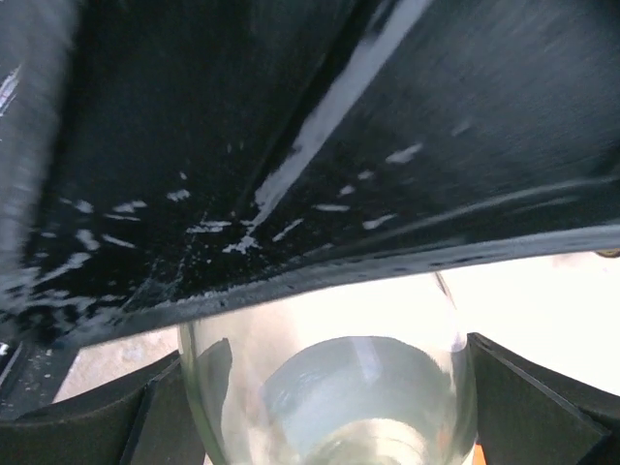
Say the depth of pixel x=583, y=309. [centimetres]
About 33.9cm.
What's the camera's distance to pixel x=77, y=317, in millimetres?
About 57mm.
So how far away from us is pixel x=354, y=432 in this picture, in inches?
About 3.4in.
